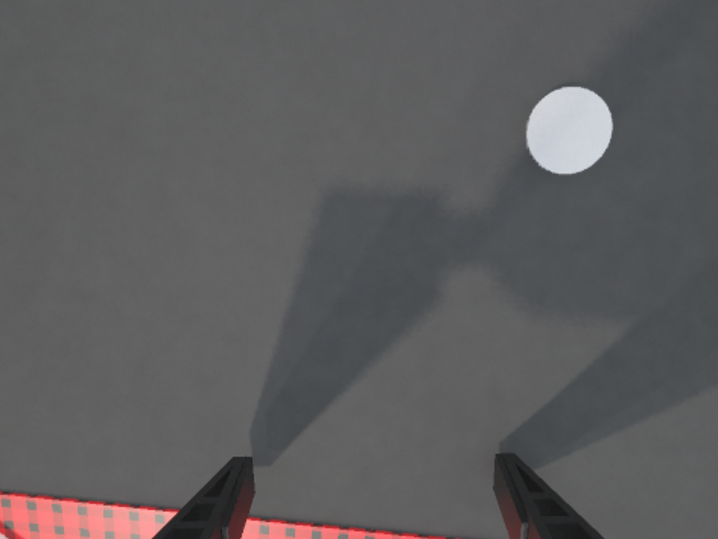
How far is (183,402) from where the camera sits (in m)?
0.176

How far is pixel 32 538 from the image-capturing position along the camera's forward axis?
191mm

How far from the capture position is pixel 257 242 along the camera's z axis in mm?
162

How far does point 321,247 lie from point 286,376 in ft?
0.135

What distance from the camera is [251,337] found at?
0.169 metres

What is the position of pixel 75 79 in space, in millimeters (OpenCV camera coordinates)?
(-74, -49, 155)

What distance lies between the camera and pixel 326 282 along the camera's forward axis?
163mm

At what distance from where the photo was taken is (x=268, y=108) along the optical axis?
0.501 ft

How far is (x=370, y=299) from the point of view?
0.163 metres

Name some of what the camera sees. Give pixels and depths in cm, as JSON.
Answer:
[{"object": "coin", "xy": [568, 130], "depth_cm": 14.6}]

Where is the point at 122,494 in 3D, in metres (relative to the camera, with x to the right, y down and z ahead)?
(-0.078, 0.074, 0.186)

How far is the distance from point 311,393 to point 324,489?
1.33 inches

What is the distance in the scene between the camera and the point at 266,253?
0.162 metres
